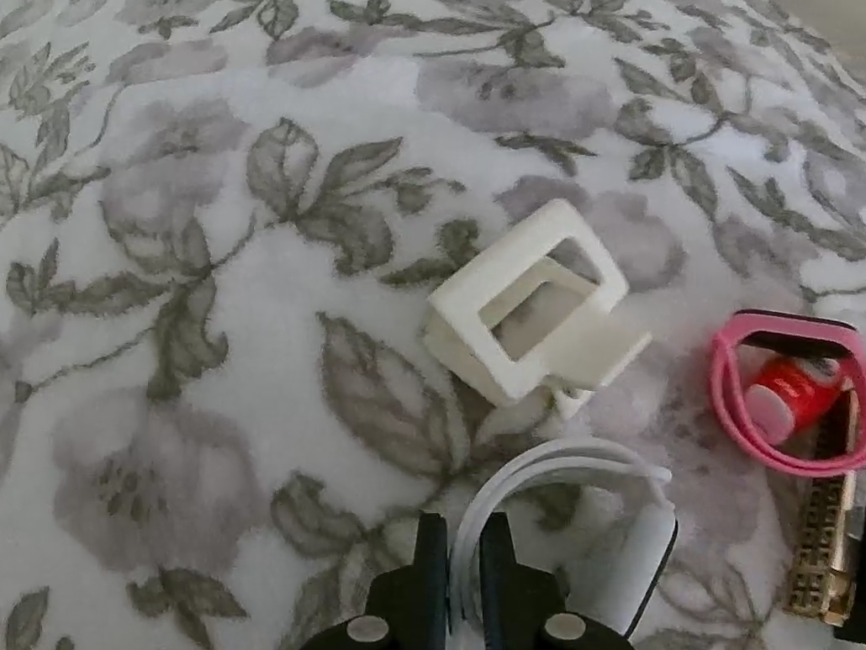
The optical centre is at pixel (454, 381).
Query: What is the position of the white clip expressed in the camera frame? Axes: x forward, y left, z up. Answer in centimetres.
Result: 13.2, -3.3, 1.2
